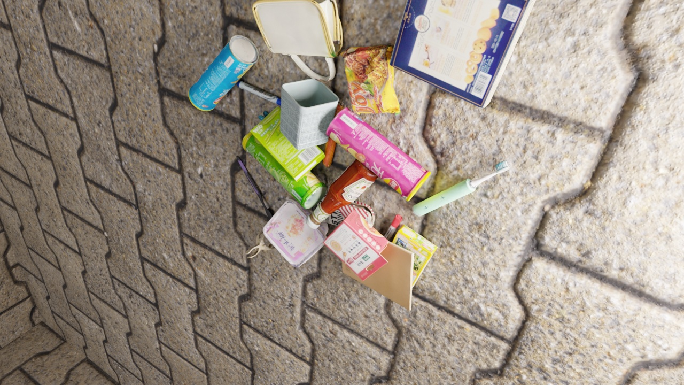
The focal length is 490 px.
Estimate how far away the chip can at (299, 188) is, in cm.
110.3
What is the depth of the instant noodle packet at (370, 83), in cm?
90.9
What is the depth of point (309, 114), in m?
0.947
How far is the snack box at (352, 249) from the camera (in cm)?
106.8
